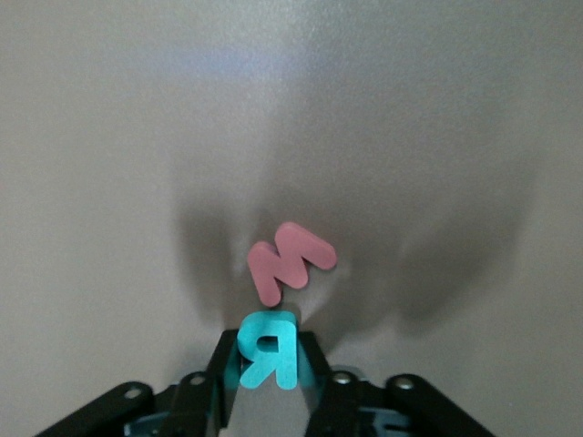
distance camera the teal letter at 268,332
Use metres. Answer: approx. 0.14 m
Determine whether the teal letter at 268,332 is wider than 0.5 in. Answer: yep
